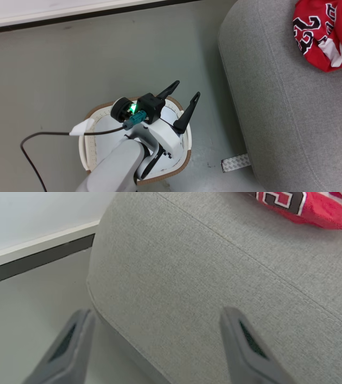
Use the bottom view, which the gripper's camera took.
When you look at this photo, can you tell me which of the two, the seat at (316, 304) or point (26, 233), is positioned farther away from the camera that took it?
Point (26, 233)

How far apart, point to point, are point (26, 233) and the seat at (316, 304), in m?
~0.53 m

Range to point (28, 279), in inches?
~25 in

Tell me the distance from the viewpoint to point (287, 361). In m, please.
~0.32 m

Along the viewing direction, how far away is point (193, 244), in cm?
~36 cm

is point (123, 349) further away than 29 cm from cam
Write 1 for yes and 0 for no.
1

